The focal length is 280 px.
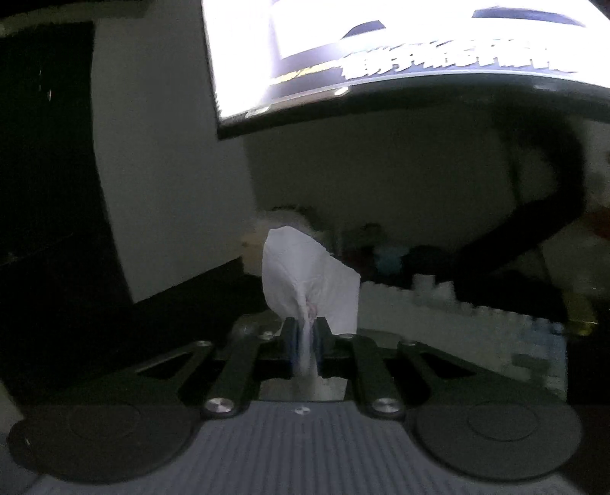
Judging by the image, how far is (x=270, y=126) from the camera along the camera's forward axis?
29.1 centimetres

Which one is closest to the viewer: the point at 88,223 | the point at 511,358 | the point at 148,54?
the point at 511,358

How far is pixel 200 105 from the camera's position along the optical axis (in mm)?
689

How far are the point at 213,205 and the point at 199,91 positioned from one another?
343mm

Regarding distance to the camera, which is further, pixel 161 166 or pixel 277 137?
pixel 161 166

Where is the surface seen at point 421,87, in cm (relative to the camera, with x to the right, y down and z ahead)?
(9.1, -13.5, 17.9)

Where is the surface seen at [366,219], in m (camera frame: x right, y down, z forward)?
(0.118, -0.076, 0.526)

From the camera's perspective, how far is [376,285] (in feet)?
1.182

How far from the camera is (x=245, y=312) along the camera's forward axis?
38.1cm

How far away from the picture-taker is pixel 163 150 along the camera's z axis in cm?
85.1

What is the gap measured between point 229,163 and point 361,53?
1.876ft

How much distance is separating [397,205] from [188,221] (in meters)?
0.698

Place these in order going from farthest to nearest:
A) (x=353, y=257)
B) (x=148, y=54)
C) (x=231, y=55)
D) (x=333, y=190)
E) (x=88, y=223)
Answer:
(x=88, y=223) → (x=148, y=54) → (x=333, y=190) → (x=353, y=257) → (x=231, y=55)

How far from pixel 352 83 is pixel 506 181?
30.3 cm

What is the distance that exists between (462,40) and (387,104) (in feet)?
0.296

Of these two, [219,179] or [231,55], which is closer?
[231,55]

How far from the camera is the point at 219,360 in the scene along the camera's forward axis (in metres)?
0.078

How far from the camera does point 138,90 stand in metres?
0.761

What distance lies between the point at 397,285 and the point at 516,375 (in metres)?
0.223

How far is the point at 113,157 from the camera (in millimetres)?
864

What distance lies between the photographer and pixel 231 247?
80.3 cm

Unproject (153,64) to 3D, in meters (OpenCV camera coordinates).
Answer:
(-0.541, -0.700, 0.731)

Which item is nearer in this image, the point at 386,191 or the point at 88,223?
the point at 386,191
